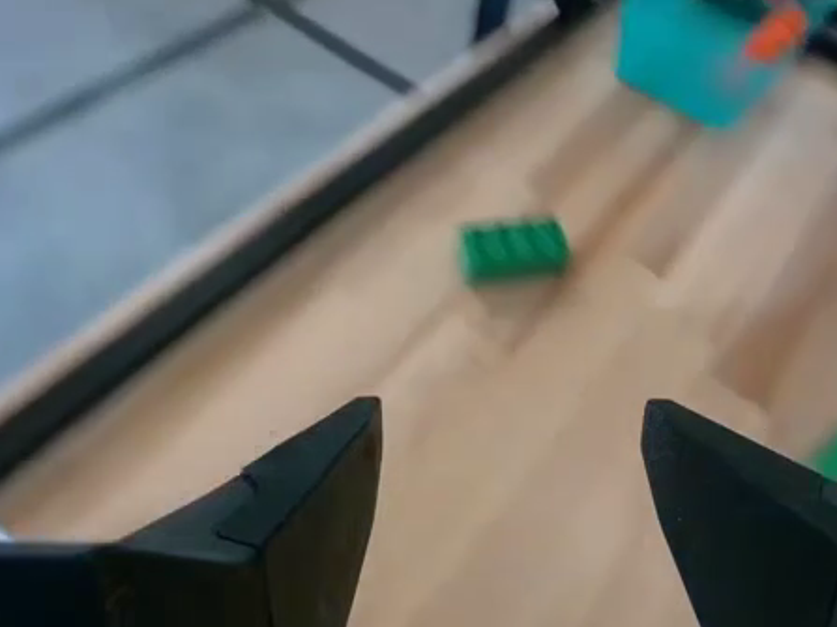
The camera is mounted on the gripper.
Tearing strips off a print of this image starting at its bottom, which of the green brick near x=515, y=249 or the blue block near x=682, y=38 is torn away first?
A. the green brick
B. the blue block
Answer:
A.
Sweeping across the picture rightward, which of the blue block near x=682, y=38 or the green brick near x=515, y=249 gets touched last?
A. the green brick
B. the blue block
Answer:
B.
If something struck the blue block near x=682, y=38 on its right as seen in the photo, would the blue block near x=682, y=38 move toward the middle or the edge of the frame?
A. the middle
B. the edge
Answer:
A.
